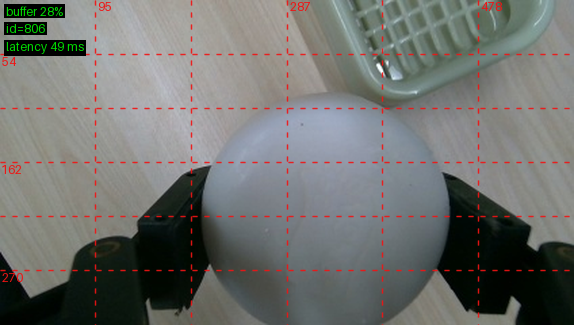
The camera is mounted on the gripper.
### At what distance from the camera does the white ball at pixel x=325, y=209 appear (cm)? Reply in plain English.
From the lens, the white ball at pixel x=325, y=209 is about 6.6 cm away.

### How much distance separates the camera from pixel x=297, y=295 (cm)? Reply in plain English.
In this image, the depth of pixel x=297, y=295 is roughly 7.0 cm.

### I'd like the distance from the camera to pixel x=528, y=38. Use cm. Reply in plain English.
From where the picture was taken, pixel x=528, y=38 is about 12.2 cm away.

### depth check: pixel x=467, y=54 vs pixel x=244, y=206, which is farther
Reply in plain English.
Measured from the camera, the farther of pixel x=467, y=54 and pixel x=244, y=206 is pixel x=467, y=54.

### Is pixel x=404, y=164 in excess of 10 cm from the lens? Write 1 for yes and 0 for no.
0

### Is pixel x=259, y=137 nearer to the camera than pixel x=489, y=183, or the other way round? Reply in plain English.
Of pixel x=489, y=183 and pixel x=259, y=137, the one in front from the camera's view is pixel x=259, y=137.

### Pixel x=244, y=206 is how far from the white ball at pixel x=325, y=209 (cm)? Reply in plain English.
As the crow flies, the white ball at pixel x=325, y=209 to pixel x=244, y=206 is 1.9 cm.

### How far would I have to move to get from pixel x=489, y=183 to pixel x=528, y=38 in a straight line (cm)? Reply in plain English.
distance from pixel x=489, y=183 to pixel x=528, y=38 is roughly 7.5 cm

